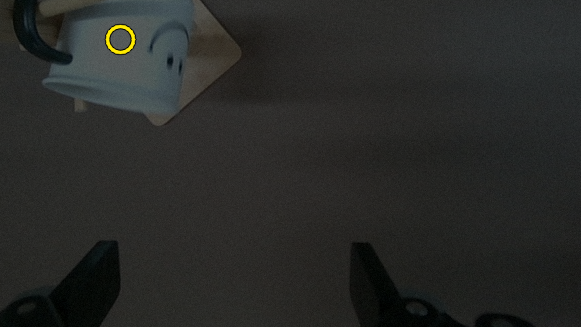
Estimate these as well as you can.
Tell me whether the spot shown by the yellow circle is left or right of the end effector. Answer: left
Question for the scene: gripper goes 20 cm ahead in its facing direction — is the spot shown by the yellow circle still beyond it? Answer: no
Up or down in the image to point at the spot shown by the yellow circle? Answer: up
